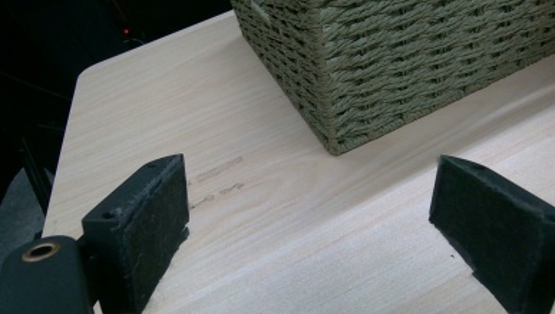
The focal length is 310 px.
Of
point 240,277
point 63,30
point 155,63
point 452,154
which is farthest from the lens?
point 63,30

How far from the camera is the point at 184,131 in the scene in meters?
0.299

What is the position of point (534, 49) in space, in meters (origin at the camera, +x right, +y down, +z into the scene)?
(0.200, -0.084, 0.236)

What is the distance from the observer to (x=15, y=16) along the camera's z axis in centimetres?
96.8

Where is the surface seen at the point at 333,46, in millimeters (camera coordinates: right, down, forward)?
(32, -63, 177)

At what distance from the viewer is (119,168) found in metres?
0.286

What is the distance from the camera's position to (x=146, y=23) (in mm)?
1101

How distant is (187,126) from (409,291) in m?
0.233

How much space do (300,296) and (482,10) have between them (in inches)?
8.37

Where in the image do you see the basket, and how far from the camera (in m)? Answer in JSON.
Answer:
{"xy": [409, 50], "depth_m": 0.197}

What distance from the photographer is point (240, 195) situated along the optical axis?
0.757ft

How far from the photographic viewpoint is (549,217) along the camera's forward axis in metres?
0.063

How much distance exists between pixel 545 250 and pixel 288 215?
15.5 cm

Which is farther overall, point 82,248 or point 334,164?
point 334,164

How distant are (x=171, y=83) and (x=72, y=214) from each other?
0.175 metres

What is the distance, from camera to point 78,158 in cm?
31.2

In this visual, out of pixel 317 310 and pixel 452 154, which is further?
pixel 452 154

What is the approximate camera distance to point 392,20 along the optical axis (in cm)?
18.0
